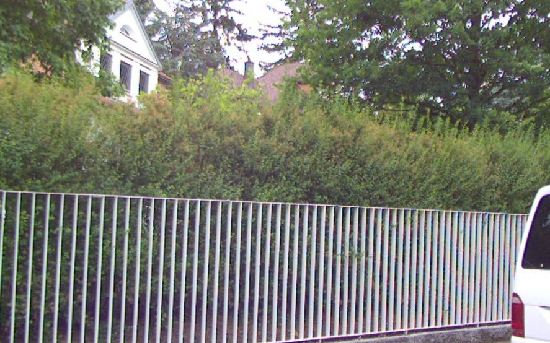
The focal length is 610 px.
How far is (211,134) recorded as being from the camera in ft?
21.4

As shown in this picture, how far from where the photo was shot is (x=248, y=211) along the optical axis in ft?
21.1

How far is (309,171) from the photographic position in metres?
6.92

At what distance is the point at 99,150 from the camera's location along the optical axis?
5.55 m

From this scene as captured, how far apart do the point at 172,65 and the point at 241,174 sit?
1.31 metres

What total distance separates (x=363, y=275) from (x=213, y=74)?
277 cm

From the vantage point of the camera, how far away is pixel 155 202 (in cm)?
598

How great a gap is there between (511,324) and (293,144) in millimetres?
3067

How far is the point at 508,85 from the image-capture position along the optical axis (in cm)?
1382

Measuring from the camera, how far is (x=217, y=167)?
635 cm

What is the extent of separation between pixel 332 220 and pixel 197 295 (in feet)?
6.22

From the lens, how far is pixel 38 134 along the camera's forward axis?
523 cm

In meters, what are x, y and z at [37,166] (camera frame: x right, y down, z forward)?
(-2.05, -0.05, 5.18)

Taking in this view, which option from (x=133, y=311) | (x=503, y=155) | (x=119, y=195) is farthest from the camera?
(x=503, y=155)

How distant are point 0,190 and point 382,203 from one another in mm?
4222

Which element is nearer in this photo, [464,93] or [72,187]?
[72,187]

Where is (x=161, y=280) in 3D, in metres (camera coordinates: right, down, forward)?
(-1.12, 1.03, 5.89)

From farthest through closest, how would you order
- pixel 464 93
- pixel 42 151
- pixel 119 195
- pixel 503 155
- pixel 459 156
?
pixel 464 93 → pixel 503 155 → pixel 459 156 → pixel 119 195 → pixel 42 151

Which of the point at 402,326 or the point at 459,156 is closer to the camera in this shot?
the point at 402,326

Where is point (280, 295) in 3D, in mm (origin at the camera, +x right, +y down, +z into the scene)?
(60, 1274, 6459)

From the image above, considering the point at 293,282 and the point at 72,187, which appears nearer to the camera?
the point at 72,187

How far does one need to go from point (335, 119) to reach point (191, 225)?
7.77 feet

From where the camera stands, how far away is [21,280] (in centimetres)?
515
